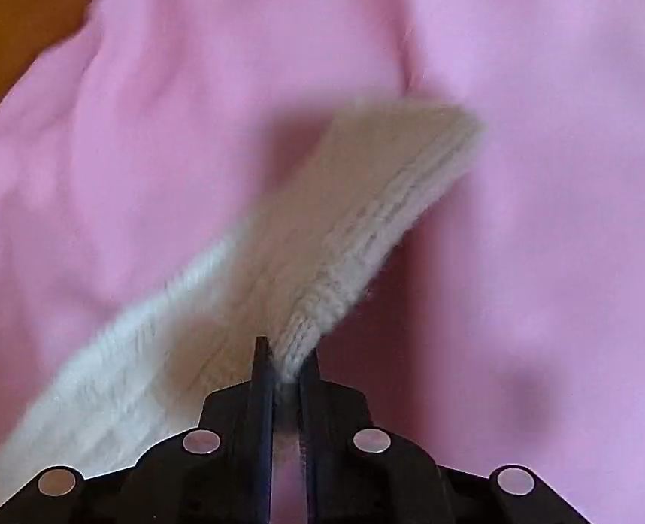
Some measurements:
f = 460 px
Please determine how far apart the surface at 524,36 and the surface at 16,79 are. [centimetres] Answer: 35.1 cm
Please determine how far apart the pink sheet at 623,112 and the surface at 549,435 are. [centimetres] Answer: 12.9 cm
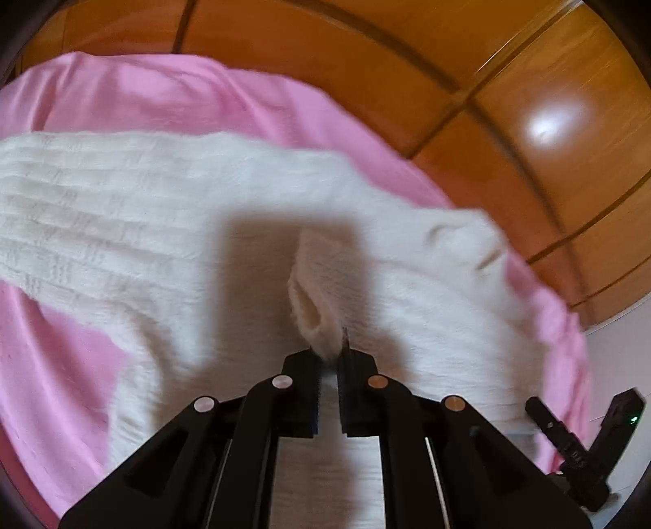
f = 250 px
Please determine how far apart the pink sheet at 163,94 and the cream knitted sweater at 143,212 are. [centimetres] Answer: 15.5 cm
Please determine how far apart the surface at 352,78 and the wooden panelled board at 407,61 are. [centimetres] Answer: 7.0 cm
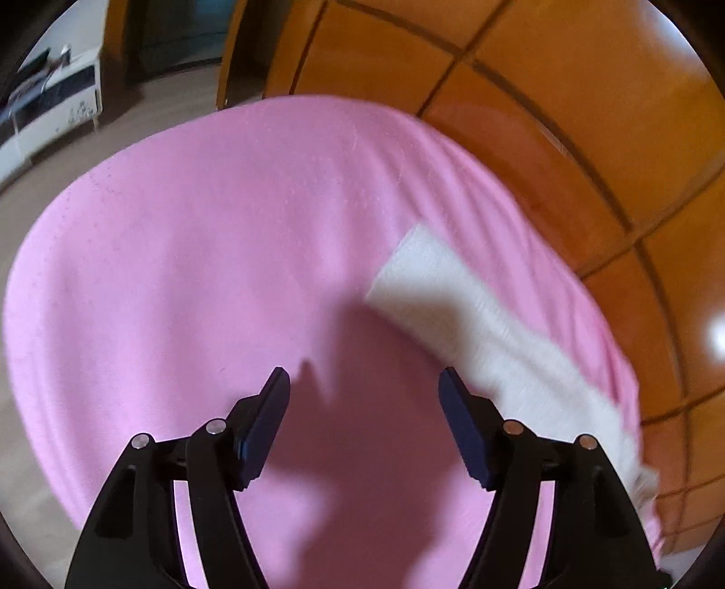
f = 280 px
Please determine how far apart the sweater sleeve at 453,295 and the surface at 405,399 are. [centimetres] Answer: 8.0 cm
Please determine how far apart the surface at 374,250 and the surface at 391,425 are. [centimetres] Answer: 10.2 cm
